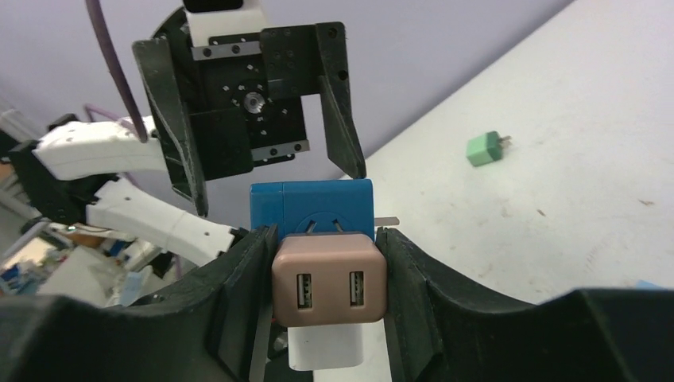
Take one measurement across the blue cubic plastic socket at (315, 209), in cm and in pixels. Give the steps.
Real size ≈ 5.7 cm
Edge pixels: (250, 209), (373, 209)
Size in pixels = 373 - 250 = 123 px
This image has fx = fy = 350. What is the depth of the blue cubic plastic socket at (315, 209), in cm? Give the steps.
Distance from the camera = focal length × real size / size in pixels = 350 × 5.7 / 123 = 16.2 cm
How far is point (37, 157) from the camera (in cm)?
41.2
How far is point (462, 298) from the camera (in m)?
0.07
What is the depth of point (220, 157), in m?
0.26
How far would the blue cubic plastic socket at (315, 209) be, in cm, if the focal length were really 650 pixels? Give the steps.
Distance from the camera = focal length × real size / size in pixels = 650 × 5.7 / 123 = 30.1 cm
